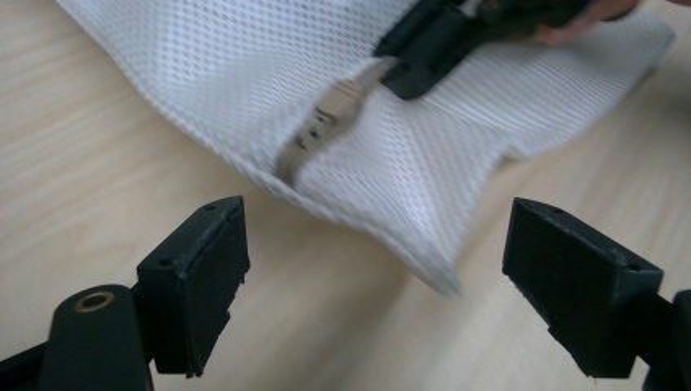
Out of the spot at pixel (x=165, y=21) and the spot at pixel (x=670, y=118), closest to the camera is the spot at pixel (x=165, y=21).
Out of the spot at pixel (x=468, y=217) and the spot at pixel (x=230, y=137), closest to the camera is the spot at pixel (x=230, y=137).
Out of the spot at pixel (x=206, y=328) and the spot at pixel (x=667, y=222), closest to the camera is the spot at pixel (x=206, y=328).
